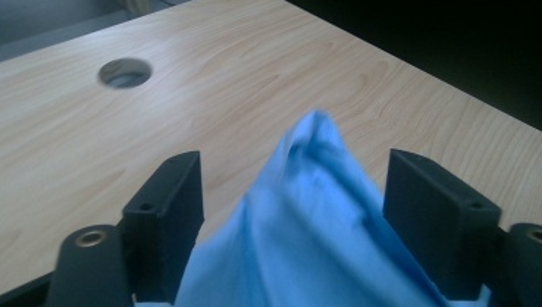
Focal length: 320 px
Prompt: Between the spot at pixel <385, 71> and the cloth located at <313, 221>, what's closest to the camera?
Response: The cloth located at <313, 221>.

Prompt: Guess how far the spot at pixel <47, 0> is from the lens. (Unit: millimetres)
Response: 1473mm.

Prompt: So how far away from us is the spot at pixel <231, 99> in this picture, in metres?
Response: 0.294m.

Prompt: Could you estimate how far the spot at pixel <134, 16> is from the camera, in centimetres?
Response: 140.9cm.

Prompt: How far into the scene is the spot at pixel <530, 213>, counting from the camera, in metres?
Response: 0.249m.

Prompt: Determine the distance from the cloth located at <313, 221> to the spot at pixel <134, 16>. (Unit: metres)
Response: 1.510m.

